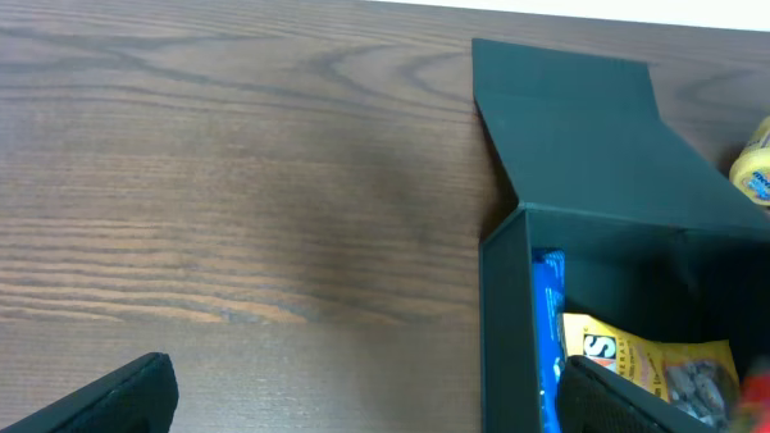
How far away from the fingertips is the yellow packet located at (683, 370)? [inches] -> 12.2 in.
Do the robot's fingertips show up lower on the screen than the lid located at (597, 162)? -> Yes.
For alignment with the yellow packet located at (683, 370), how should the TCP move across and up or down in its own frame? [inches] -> 9.0 in to the right, then 5.8 in down.
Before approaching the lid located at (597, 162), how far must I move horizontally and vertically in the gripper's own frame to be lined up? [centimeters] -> 19.6 cm to the right, then 3.0 cm down.
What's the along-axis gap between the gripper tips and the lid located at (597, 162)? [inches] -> 10.5 in.
